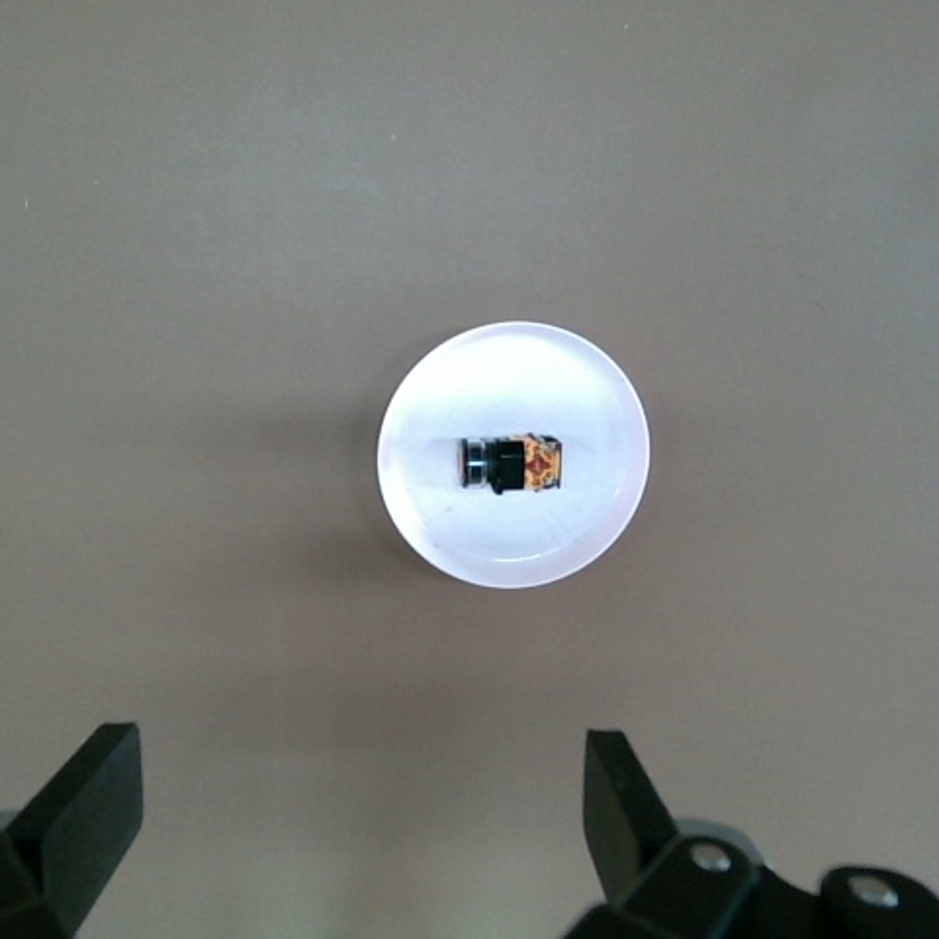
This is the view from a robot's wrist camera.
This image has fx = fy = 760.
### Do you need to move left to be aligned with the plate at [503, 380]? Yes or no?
no

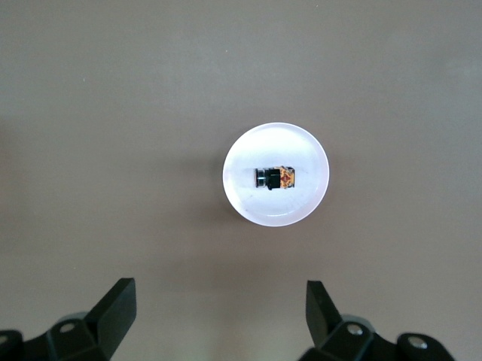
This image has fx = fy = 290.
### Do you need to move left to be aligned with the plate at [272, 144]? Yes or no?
no

